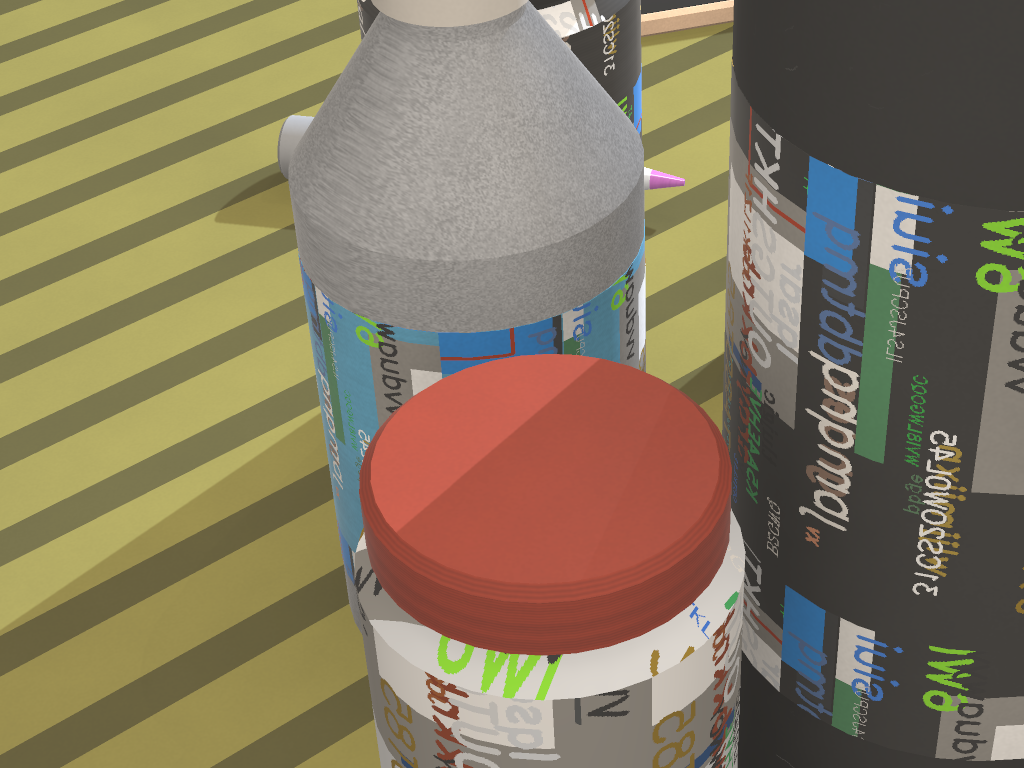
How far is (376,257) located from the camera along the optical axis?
0.341m

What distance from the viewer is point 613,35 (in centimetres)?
40.5

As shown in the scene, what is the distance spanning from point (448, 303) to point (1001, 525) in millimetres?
105

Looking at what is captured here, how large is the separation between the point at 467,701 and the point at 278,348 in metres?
0.229

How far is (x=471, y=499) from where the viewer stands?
0.292 meters

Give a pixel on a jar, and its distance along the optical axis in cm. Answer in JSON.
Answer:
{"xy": [551, 573], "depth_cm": 27.9}

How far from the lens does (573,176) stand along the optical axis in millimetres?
342

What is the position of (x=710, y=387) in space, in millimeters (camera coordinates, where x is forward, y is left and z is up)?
(483, -50, -1)

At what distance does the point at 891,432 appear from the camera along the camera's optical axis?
29.5 cm

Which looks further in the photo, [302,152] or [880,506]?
[302,152]

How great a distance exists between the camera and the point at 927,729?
33.2 centimetres

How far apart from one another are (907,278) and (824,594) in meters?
0.070

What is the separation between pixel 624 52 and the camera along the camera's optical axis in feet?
1.351

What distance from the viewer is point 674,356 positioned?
0.494 m

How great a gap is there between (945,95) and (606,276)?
4.19 inches

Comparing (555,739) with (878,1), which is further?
(555,739)

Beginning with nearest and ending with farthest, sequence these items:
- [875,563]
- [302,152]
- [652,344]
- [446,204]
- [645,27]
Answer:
[875,563], [446,204], [302,152], [652,344], [645,27]

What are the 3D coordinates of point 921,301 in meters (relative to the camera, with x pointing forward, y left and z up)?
(0.278, -0.060, 0.012)
